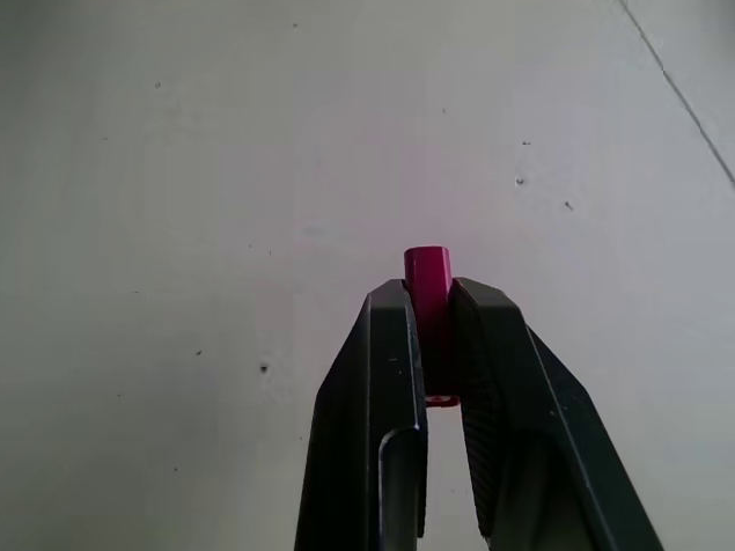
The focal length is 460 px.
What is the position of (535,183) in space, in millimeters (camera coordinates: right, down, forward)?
(62, -34, 168)

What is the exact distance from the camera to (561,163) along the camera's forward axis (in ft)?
0.576

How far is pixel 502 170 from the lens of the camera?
0.550 feet

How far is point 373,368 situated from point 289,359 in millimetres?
60

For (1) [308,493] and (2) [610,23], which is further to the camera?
(2) [610,23]

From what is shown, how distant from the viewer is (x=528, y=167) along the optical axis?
0.171 meters

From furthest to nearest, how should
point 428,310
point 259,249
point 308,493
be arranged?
point 259,249, point 428,310, point 308,493

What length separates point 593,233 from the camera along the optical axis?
162mm

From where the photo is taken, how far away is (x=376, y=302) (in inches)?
3.12

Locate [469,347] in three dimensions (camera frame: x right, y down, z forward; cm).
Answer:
(1.7, 1.2, 7.7)

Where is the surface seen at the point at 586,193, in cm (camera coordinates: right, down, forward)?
(8.2, -3.1, 17.1)

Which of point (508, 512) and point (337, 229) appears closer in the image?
point (508, 512)

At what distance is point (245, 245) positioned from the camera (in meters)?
0.138

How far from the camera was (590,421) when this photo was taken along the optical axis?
6.2 cm

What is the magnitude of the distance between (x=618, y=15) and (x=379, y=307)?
0.245 m

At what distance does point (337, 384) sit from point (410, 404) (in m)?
0.012

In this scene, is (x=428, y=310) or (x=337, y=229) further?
(x=337, y=229)

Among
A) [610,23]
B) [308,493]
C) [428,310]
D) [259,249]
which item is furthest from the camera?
[610,23]

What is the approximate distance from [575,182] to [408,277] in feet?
0.365

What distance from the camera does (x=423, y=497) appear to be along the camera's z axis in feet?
0.209

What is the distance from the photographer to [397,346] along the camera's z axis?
0.068 m
